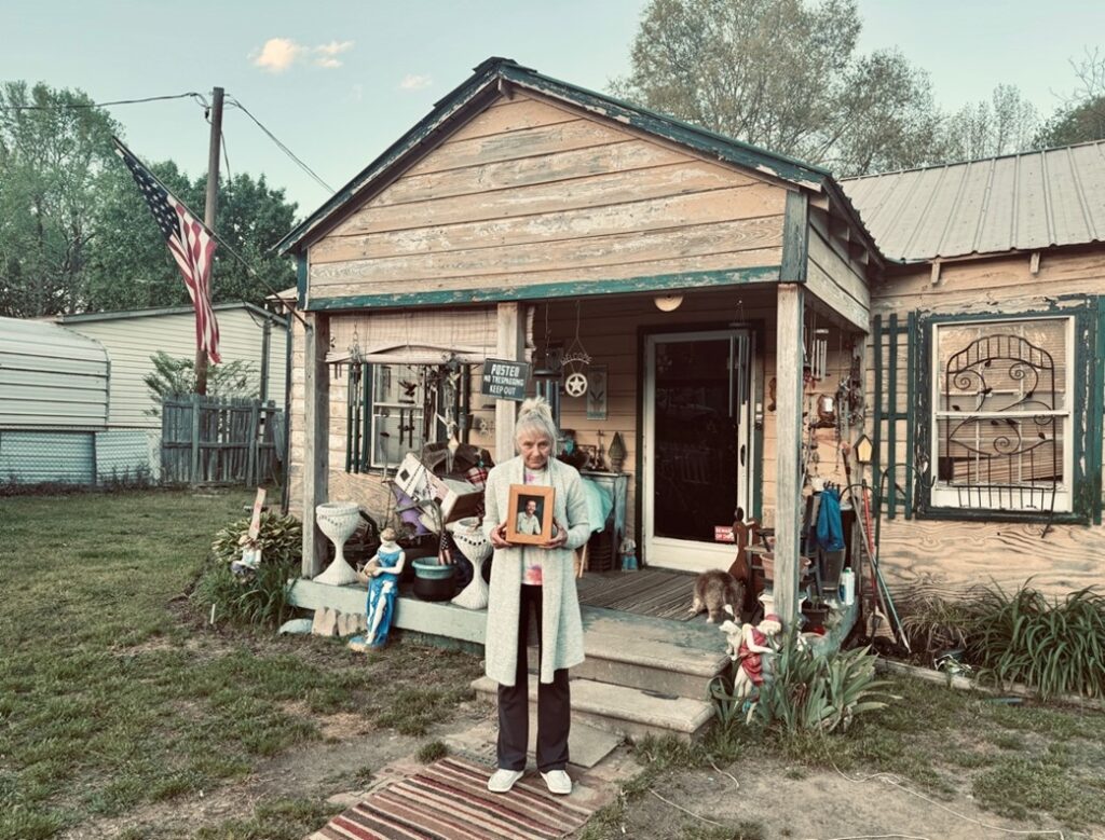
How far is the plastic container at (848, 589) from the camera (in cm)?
555.9
